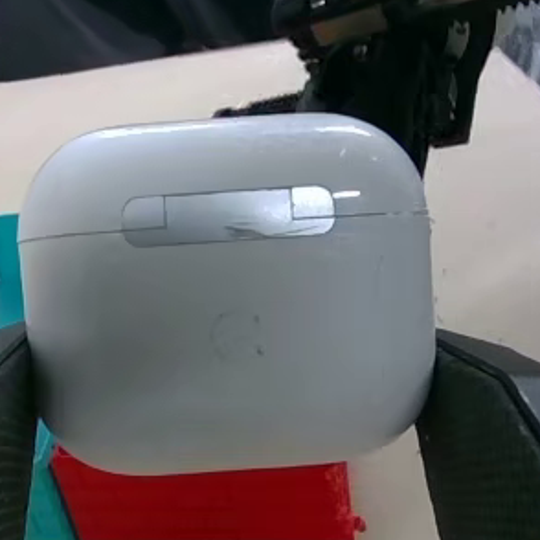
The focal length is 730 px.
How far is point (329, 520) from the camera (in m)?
0.193
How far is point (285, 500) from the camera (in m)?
0.190
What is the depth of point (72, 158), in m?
0.090
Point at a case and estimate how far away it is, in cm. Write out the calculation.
Location: (234, 289)
Opposite edges: (26, 308), (429, 280)
Apparent size = √((429 − 26)² + (308 − 280)²) = 404 px
True size ≈ 5.1 cm
Distance = focal length × true size ÷ apparent size = 730 × 5.1 ÷ 404 = 9.2 cm
